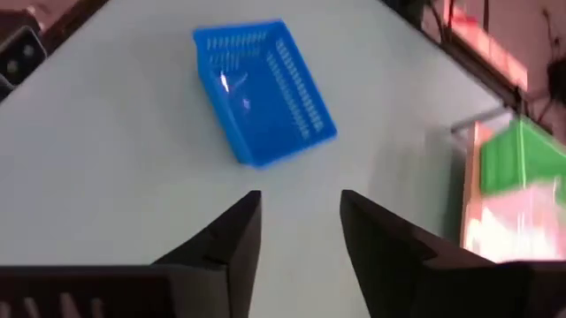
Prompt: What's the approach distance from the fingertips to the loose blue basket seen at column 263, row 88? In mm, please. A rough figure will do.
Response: 264 millimetres

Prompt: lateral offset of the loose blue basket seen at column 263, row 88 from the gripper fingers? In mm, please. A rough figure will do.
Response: left 32 millimetres

